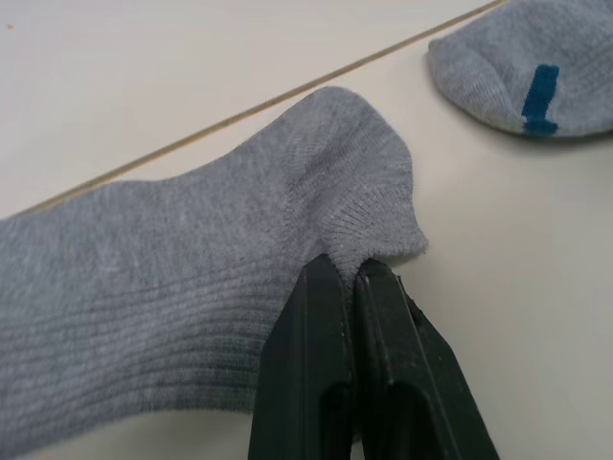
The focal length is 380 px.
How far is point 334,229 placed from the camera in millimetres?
95

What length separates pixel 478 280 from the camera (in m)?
0.10

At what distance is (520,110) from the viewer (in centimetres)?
11.9

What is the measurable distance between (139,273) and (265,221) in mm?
34

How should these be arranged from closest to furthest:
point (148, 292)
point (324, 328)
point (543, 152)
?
point (324, 328)
point (148, 292)
point (543, 152)

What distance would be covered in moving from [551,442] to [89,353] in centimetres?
10.3

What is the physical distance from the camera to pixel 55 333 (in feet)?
0.28

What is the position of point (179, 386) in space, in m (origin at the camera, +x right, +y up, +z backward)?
(-0.026, -0.033, -0.078)

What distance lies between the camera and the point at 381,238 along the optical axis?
95mm

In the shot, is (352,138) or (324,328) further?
(352,138)

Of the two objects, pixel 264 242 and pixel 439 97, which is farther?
pixel 439 97

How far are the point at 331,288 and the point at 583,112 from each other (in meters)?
0.10

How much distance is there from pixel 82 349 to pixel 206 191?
0.05 metres

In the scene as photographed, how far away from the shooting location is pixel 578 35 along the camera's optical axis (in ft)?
0.42

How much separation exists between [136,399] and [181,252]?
0.04m

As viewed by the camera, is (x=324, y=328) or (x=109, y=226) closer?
(x=324, y=328)

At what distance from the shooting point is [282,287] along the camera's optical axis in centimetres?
9.0

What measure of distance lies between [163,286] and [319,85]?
10.8 cm

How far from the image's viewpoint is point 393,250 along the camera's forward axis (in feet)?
0.31

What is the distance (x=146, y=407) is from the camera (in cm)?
7.6

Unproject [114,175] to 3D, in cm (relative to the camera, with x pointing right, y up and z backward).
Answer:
(-7.1, 2.0, -14.0)

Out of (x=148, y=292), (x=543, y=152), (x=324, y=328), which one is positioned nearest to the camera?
(x=324, y=328)

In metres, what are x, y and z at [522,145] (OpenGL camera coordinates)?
(0.073, 0.028, -0.125)
